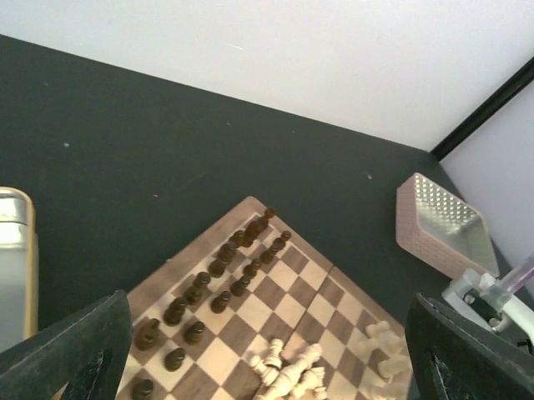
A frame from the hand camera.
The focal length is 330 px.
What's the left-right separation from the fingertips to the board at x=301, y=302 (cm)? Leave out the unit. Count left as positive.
-3.4
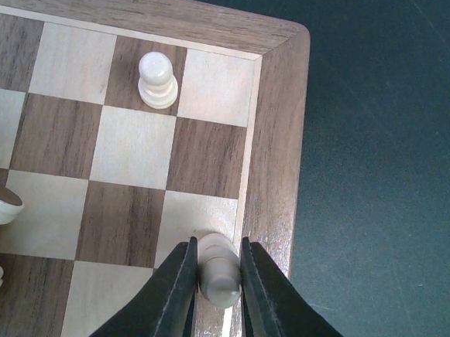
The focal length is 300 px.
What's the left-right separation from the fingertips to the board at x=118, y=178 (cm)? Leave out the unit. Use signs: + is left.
4.0
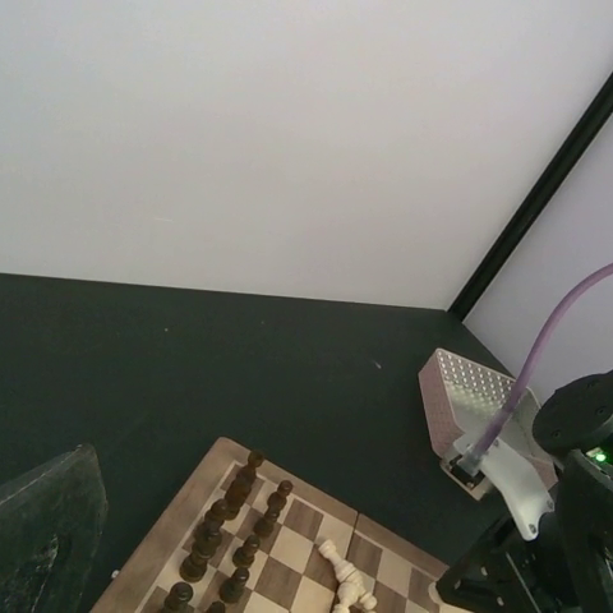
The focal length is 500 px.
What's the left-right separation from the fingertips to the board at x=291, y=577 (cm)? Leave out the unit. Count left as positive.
3.1
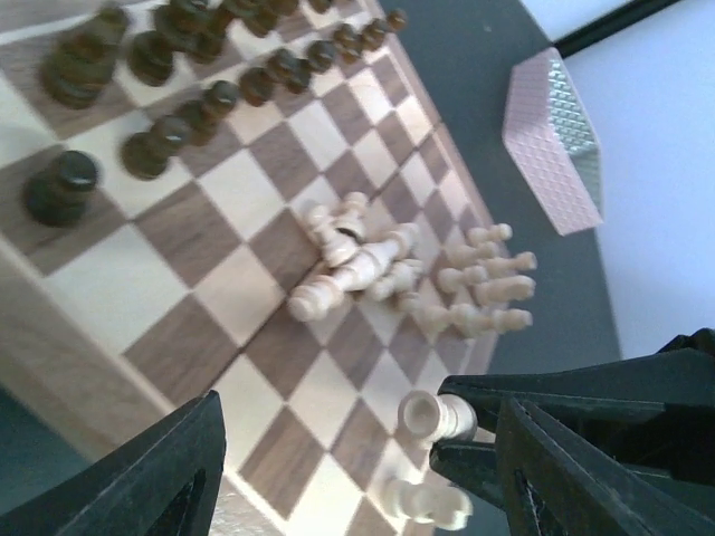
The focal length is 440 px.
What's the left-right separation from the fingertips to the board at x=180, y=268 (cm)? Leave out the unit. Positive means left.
6.3
